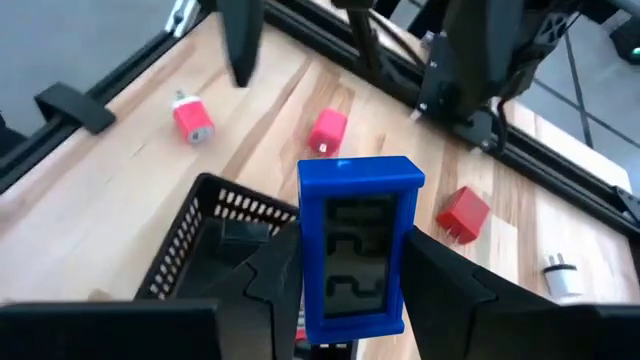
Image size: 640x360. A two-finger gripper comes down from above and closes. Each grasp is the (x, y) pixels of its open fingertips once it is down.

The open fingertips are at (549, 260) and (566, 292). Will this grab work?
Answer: No

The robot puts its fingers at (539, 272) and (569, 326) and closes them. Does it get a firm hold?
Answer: No

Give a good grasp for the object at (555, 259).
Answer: [[544, 251], [571, 301]]

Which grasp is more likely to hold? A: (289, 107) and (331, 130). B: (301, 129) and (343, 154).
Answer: B

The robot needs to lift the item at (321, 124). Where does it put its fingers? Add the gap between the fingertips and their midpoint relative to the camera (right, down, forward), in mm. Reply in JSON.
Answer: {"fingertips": [[303, 126], [344, 147]], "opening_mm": 54, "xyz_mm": [5, -53, 380]}

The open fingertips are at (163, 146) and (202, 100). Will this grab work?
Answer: Yes

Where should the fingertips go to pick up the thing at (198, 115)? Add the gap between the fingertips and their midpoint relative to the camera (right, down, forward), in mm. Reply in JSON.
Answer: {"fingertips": [[168, 134], [214, 118]], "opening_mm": 50, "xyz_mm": [-128, -56, 324]}

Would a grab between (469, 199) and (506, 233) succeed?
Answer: No

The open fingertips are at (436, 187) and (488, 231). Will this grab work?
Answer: Yes

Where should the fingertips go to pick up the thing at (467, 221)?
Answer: [[438, 192], [480, 237]]

